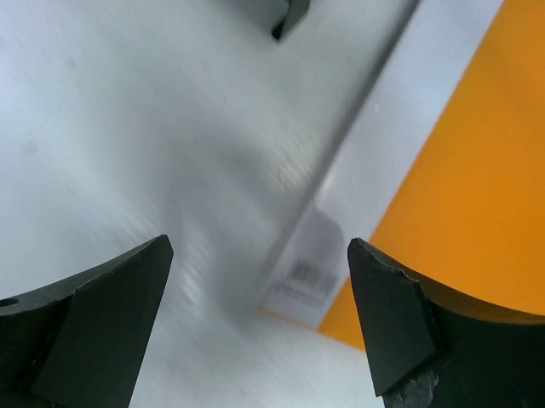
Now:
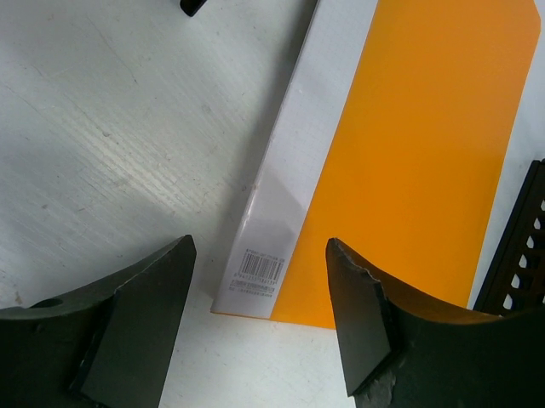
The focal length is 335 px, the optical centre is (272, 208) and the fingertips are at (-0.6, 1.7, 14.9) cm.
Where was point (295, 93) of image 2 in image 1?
[370, 110]
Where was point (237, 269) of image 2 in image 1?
[285, 274]
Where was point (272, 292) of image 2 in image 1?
[323, 305]
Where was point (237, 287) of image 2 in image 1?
[283, 292]
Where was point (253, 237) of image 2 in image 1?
[305, 246]
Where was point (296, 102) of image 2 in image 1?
[371, 118]
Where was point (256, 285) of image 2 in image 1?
[305, 294]
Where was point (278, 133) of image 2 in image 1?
[346, 146]
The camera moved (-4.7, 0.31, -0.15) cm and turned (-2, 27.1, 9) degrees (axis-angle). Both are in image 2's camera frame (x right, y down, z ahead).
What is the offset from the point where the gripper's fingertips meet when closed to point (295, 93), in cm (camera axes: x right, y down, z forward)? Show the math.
Match in image 1: (370, 110)
Lens distortion: small
Corrected for the turn = (370, 110) rotated by (2, -27.1, -9) degrees = (191, 97)
Parallax in x = 191 − 295 = -104 px
Pixels from centre = 191 − 272 = -81 px
Depth = (focal length × move right − pixels from centre × move ahead) / parallax = (335 × (-4.7) − (-81) × (-0.15)) / (-104) = (-1574.5 − 12.15) / (-104) = -1586.65 / (-104) = 15.3 cm
Right of the camera = (x − centre x) × depth / focal length = (295 − 272) × 15.3 / 335 = 1.1 cm
Down from the camera = (y − centre y) × depth / focal length = (93 − 208) × 15.3 / 335 = -5.3 cm
Offset = (right, down, depth) − fingertips = (1.1, -5.3, 15.3) − (-0.6, 1.7, 14.9) = (1.7, -7.0, 0.4) cm
Between the fingers? no
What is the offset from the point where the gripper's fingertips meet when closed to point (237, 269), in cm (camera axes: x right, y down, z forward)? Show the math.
Match in image 1: (285, 274)
Lens distortion: small
Corrected for the turn = (285, 274) rotated by (2, -27.1, -9) degrees = (129, 278)
Parallax in x = 129 − 237 = -108 px
Pixels from centre = 129 − 272 = -143 px
Depth = (focal length × move right − pixels from centre × move ahead) / parallax = (335 × (-4.7) − (-143) × (-0.15)) / (-108) = (-1574.5 − 21.45) / (-108) = -1595.95 / (-108) = 14.8 cm
Right of the camera = (x − centre x) × depth / focal length = (237 − 272) × 14.8 / 335 = -1.5 cm
Down from the camera = (y − centre y) × depth / focal length = (269 − 208) × 14.8 / 335 = 2.7 cm
Offset = (right, down, depth) − fingertips = (-1.5, 2.7, 14.8) − (-0.6, 1.7, 14.9) = (-0.9, 1.0, -0.1) cm
Between the fingers? yes
